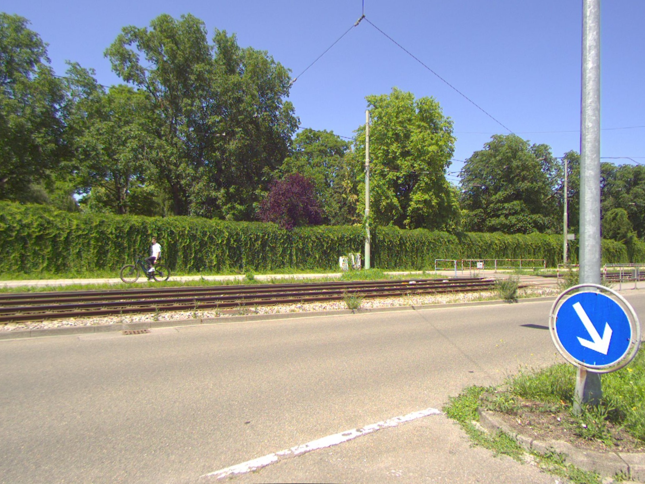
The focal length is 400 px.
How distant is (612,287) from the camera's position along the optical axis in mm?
17023

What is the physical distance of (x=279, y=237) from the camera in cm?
2342

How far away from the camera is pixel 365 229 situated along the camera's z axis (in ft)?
88.1

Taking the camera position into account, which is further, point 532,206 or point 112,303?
point 532,206

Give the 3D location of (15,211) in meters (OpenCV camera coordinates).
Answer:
(-13.16, -1.24, 16.30)

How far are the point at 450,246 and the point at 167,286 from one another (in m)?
24.1

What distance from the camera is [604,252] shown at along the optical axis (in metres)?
47.8

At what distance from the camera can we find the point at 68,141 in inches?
899

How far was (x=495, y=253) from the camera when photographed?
3575cm

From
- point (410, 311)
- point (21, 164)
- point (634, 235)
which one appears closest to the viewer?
point (410, 311)

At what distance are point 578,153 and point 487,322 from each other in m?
41.2

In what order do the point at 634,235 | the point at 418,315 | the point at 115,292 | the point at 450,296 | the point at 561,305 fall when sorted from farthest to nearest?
the point at 634,235 > the point at 115,292 > the point at 450,296 > the point at 418,315 > the point at 561,305

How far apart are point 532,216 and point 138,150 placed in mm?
39163

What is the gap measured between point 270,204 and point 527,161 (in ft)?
101

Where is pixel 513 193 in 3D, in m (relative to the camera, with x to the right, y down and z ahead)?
(22.09, -5.36, 47.45)

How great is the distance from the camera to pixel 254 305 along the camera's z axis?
1009cm

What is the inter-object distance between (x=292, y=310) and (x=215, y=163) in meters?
22.9

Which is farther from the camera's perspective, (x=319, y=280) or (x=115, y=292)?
(x=319, y=280)

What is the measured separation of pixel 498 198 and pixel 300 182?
30307 mm

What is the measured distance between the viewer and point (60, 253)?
17.2 m

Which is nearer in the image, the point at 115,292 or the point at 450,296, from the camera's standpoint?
the point at 450,296

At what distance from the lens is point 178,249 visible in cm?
2016

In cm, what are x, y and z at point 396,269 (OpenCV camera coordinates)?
(499, 178, 2718)
